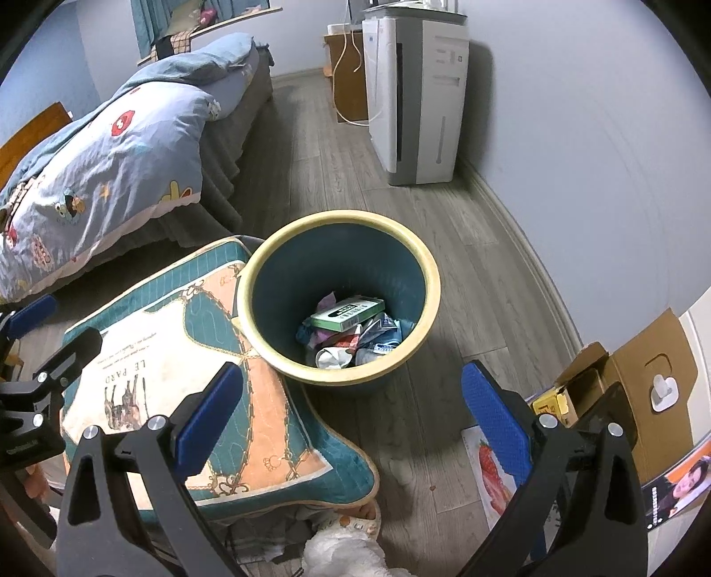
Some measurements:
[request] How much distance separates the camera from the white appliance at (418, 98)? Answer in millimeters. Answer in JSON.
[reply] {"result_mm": 600}
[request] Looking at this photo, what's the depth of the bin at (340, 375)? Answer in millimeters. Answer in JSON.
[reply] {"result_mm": 267}
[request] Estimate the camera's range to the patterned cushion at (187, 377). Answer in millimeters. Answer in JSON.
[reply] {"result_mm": 305}
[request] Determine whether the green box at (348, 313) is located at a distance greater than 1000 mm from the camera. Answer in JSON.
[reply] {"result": false}
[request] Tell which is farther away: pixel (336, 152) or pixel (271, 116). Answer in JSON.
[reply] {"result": "pixel (271, 116)"}
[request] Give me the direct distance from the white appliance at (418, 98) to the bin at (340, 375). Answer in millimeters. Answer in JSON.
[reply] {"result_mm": 727}
